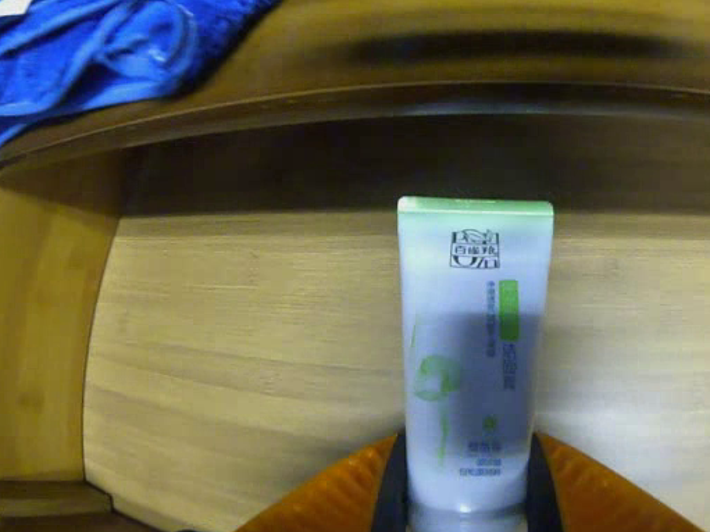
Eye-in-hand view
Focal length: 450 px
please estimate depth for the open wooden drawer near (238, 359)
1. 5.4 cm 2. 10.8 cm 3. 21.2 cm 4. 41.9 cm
3. 21.2 cm

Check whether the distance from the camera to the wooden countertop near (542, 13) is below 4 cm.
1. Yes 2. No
2. No

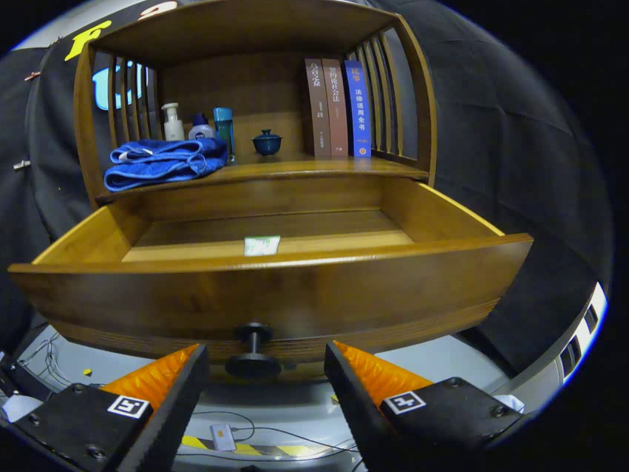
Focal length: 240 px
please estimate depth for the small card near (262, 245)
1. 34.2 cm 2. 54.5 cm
1. 34.2 cm

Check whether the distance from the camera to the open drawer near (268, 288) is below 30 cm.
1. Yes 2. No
1. Yes

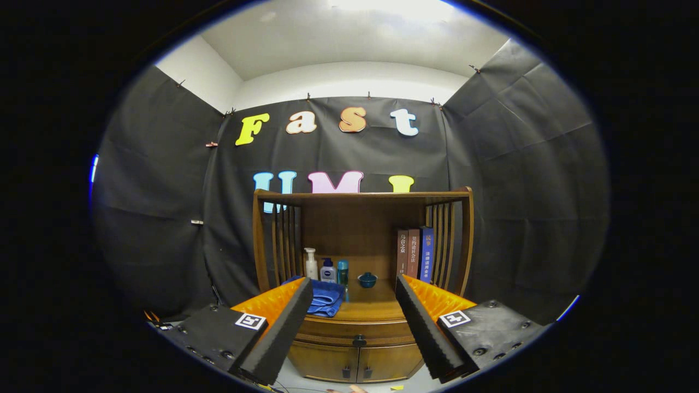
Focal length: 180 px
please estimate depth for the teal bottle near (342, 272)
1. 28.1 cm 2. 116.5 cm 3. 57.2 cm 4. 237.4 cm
3. 57.2 cm

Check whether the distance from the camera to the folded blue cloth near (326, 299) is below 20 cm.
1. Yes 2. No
2. No

